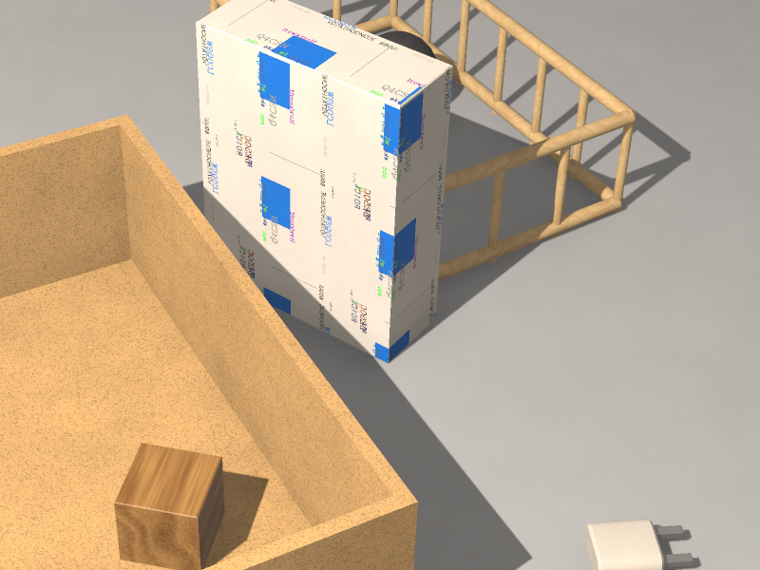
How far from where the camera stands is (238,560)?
817mm

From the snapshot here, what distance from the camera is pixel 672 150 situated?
1.31m

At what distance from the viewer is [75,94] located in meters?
1.35

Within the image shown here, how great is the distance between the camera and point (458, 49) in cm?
136.1

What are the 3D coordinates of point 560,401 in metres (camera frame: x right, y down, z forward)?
(0.120, 0.077, 1.087)

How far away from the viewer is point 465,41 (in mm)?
1353

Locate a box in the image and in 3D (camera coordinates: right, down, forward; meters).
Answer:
(326, 167), at (-0.034, -0.075, 1.043)

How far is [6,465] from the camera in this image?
102.3cm

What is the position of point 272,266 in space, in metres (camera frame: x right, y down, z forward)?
(-0.074, -0.013, 1.128)

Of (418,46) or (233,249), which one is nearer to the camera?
(233,249)

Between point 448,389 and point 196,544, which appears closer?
point 196,544

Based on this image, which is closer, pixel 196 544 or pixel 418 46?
pixel 196 544

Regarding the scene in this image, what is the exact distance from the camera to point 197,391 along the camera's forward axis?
107.9cm

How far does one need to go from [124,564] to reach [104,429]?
0.11m

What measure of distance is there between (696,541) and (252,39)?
41.5cm

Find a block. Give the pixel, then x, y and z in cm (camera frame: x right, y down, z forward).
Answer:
(170, 507), at (-11.9, 12.7, 93.3)

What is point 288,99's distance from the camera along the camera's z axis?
103.0cm

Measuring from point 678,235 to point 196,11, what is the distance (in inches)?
19.48

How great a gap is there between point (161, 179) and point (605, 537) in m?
0.36
